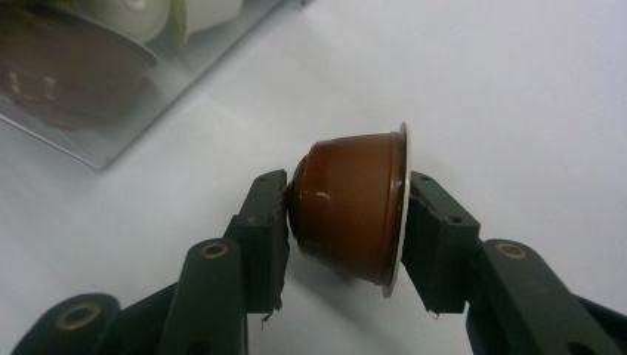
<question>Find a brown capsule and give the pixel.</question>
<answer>[354, 212]</answer>
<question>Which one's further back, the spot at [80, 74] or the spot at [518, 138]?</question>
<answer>the spot at [518, 138]</answer>
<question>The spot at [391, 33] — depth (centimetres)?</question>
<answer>16.9 cm</answer>
